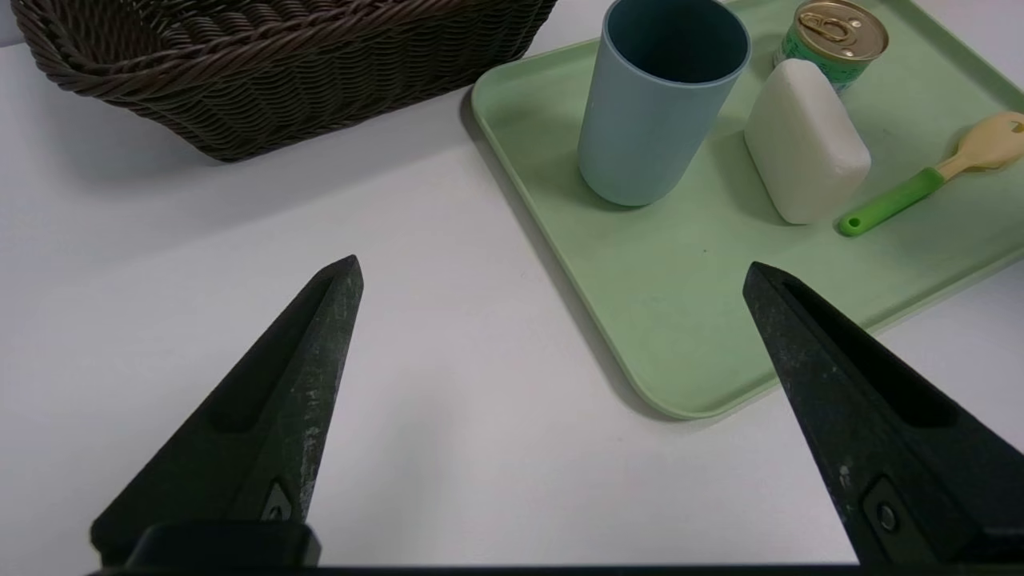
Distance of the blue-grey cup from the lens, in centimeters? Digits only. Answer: 28.3
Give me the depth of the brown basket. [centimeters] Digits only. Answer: 25.1
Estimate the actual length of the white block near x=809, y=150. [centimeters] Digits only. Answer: 8.9
